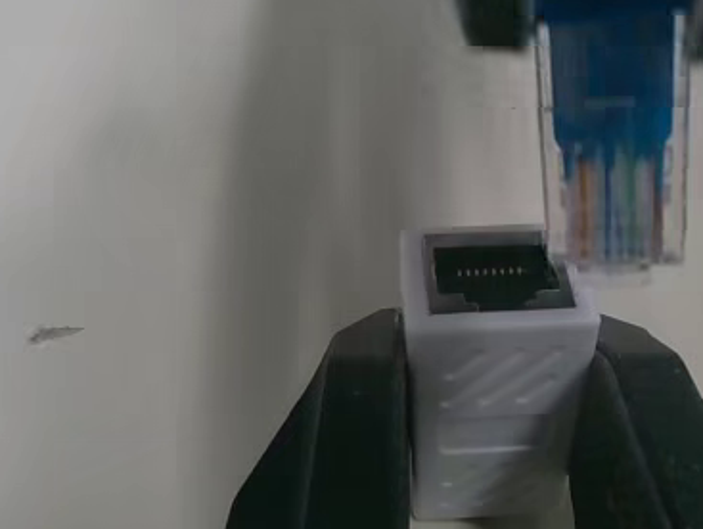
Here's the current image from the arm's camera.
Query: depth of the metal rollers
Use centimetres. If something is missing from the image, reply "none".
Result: none
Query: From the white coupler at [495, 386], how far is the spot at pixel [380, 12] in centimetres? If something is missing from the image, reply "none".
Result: 14.1 cm
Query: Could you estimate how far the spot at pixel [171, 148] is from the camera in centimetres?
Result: 15.3 cm
